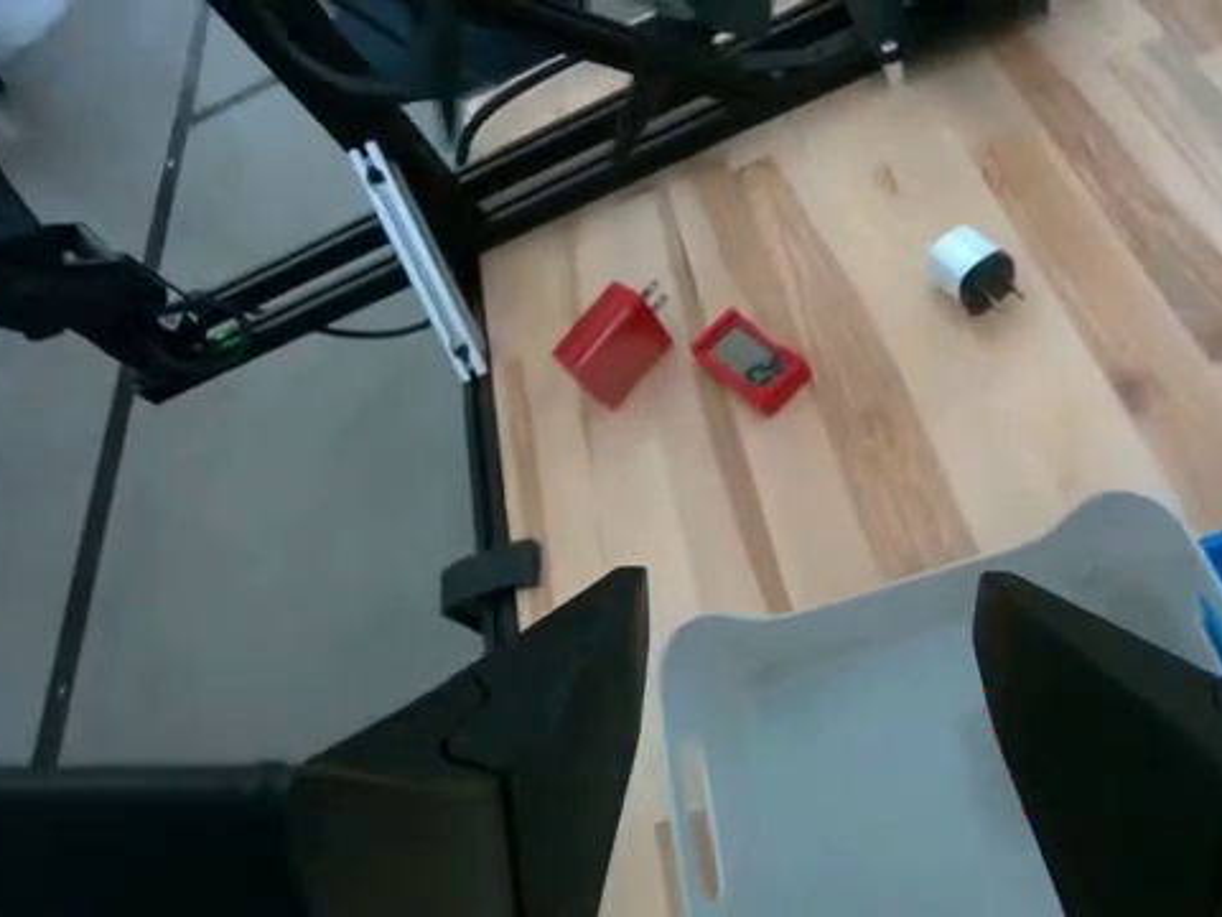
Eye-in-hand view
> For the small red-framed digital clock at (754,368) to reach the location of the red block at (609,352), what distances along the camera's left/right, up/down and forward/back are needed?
left: 8.1 cm, up: 1.0 cm, forward: 1.2 cm
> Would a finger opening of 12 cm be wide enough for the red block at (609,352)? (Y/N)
Y
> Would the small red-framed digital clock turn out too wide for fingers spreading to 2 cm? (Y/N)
Y
